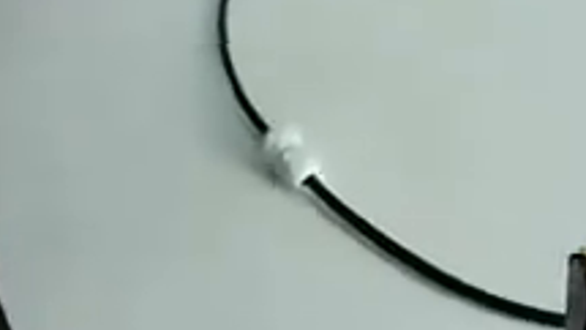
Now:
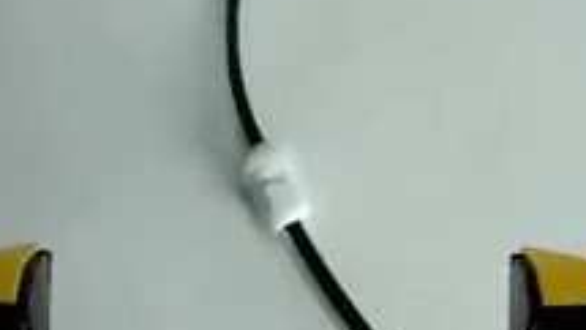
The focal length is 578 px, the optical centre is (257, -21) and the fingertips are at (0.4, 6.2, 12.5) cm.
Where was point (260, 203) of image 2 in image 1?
[281, 171]
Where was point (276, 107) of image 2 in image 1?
[275, 107]
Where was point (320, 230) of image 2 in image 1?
[330, 178]
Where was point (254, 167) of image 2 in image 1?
[270, 146]
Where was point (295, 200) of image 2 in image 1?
[305, 160]
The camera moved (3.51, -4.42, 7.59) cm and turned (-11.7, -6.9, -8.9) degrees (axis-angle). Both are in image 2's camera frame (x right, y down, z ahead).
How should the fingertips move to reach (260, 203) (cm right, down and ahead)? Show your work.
Match in image 1: (281, 171)
Lens distortion: large, but it has little effect on this depth
Without the rotation = (281, 171) rotated by (11.7, 6.9, 8.9) degrees = (329, 55)
Disparity in y = 55 - 203 = -148 px
Pixels from centre = 55 - (-21) = 76 px
Depth = (focal length × move down - pixels from centre × move ahead) / disparity = (578 × (-4.42) - 76 × 7.59) / (-148) = (-2554.76 - 576.84) / (-148) = -3131.6 / (-148) = 21.2 cm
Right of the camera ≈ 0.1 cm
Down from the camera ≈ 8.6 cm
From the fingertips = (right, down, depth) - fingertips = (0.1, 8.6, 21.2) - (0.4, 6.2, 12.5) = (-0.3, 2.4, 8.7) cm
Between the fingers? no
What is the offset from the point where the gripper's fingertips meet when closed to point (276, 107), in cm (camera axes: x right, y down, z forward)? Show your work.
Match in image 1: (275, 107)
Lens distortion: small
Without the rotation = (275, 107) rotated by (11.7, 6.9, 8.9) degrees = (333, -6)
Disparity in y = -6 - 107 = -113 px
Pixels from centre = -6 - (-21) = 15 px
Depth = (focal length × move down - pixels from centre × move ahead) / disparity = (578 × (-4.42) - 15 × 7.59) / (-113) = (-2554.76 - 113.85) / (-113) = -2668.61 / (-113) = 23.6 cm
Right of the camera = (x - centre x) × depth / focal length = (276 - 257) × 23.6 / 578 = 0.8 cm
Down from the camera = (y - centre y) × depth / focal length = (107 - (-21)) × 23.6 / 578 = 5.2 cm
From the fingertips = (right, down, depth) - fingertips = (0.8, 5.2, 23.6) - (0.4, 6.2, 12.5) = (0.4, -1.0, 11.1) cm
Between the fingers? no
